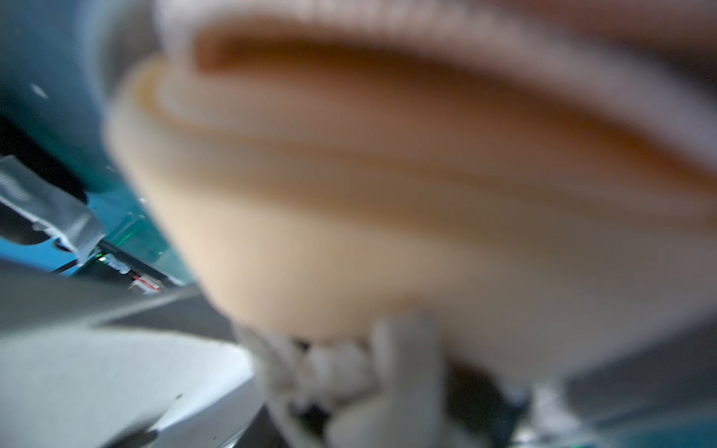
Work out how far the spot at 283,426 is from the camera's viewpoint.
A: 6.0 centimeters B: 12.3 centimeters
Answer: A
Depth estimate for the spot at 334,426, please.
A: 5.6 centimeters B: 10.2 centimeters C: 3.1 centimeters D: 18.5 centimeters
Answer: A
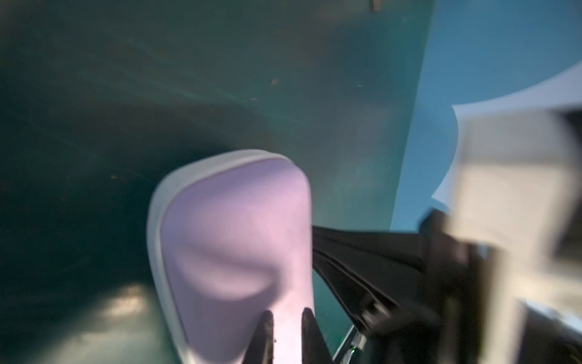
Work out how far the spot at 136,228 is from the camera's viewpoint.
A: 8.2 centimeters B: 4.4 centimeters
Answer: A
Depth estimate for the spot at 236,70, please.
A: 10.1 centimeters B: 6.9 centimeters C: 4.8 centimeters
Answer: A
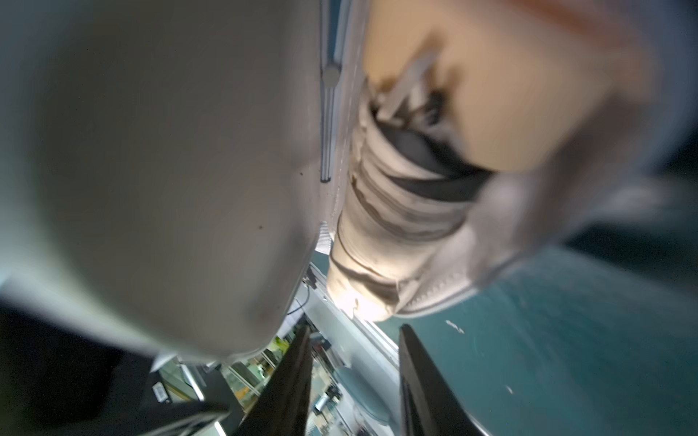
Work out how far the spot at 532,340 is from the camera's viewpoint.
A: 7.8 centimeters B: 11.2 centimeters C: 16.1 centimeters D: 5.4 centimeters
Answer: B
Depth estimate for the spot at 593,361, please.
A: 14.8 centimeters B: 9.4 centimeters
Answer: B
